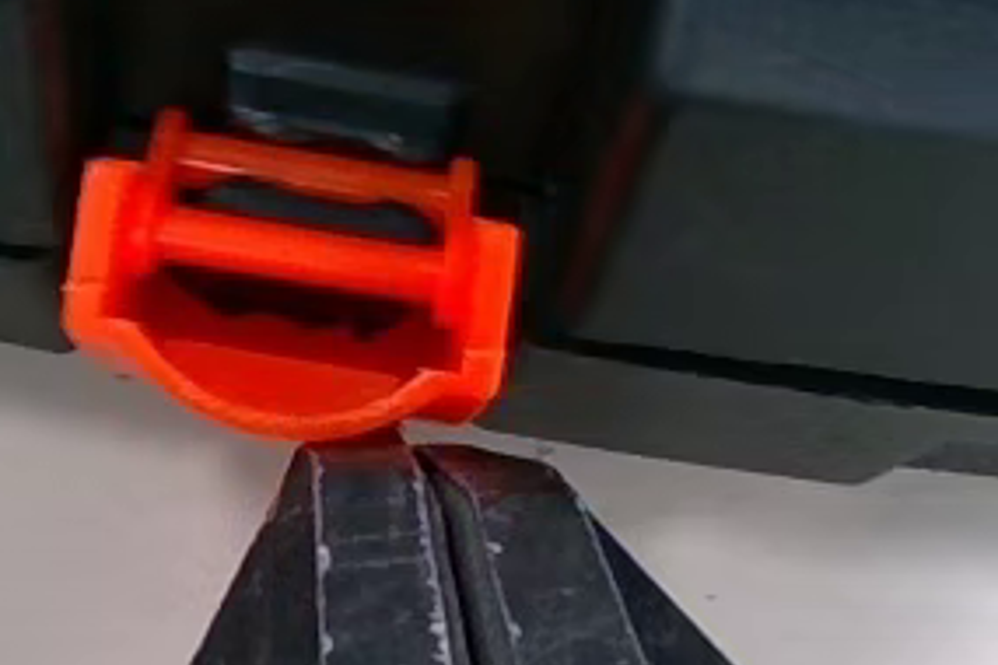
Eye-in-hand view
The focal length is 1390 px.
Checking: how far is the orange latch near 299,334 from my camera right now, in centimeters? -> 8.7 centimeters
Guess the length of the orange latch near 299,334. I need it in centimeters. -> 2.6 centimeters
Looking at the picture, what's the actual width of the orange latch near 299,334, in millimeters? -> 17 millimeters
